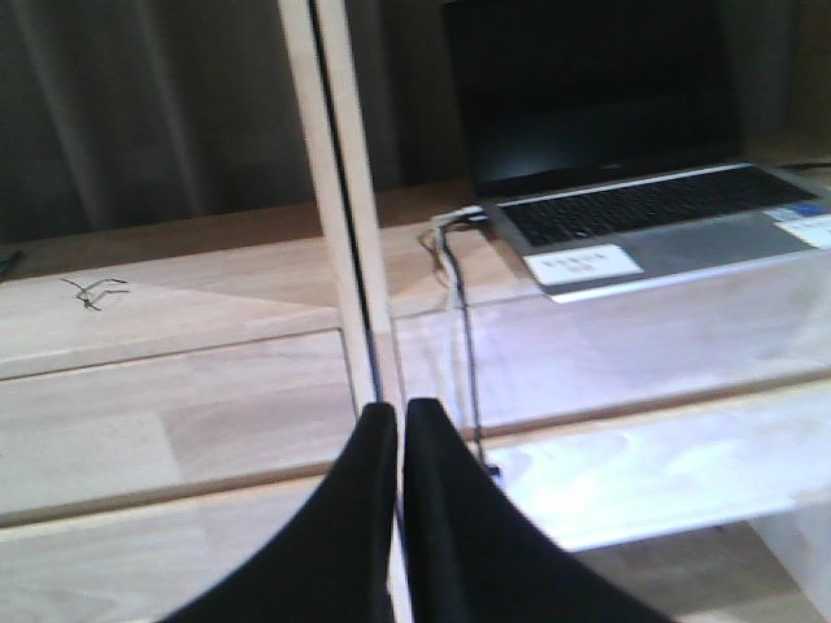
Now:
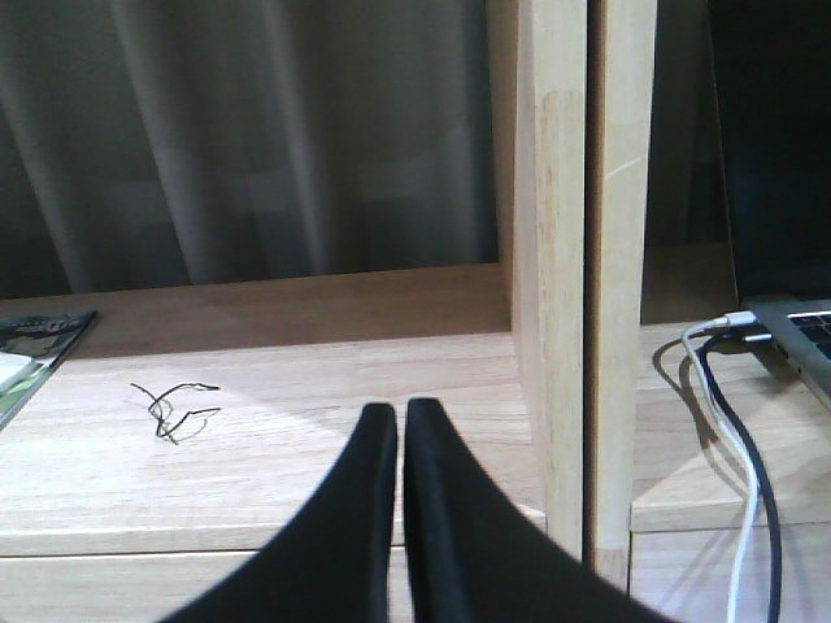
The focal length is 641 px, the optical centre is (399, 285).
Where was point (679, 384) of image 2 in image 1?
[431, 248]
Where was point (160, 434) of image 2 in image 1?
[87, 307]
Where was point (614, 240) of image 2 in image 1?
[347, 135]
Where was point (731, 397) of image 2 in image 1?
[456, 249]
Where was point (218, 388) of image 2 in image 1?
[126, 282]
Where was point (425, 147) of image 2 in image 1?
[274, 120]
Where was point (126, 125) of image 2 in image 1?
[33, 111]
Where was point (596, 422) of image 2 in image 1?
[357, 246]
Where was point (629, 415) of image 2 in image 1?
[374, 240]
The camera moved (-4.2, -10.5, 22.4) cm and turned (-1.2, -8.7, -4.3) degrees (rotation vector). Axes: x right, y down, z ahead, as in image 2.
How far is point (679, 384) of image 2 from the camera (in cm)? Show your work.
In image 1: (431, 248)
Lens distortion: small
With the camera's turn undone = (431, 248) rotated by (1.2, 8.7, 4.3) degrees = (533, 240)
Parallax in x = 533 - 679 = -146 px
Pixels from centre = 533 - 399 = 134 px
Depth = (focal length × move right - pixels from centre × move ahead) / parallax = (641 × (-4.2) - 134 × 22.4) / (-146) = (-2692.2 - 3001.6) / (-146) = -5693.8 / (-146) = 39.0 cm
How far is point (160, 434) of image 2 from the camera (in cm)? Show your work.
In image 1: (87, 307)
Lens distortion: small
With the camera's turn undone = (87, 307) rotated by (1.2, 8.7, 4.3) degrees = (200, 274)
Parallax in y = 274 - 434 = -160 px
Pixels from centre = 274 - 285 = -11 px
Depth = (focal length × move down - pixels from centre × move ahead) / parallax = (641 × (-10.5) - (-11) × 22.4) / (-160) = (-6730.5 - (-246.4)) / (-160) = -6484.1 / (-160) = 40.5 cm
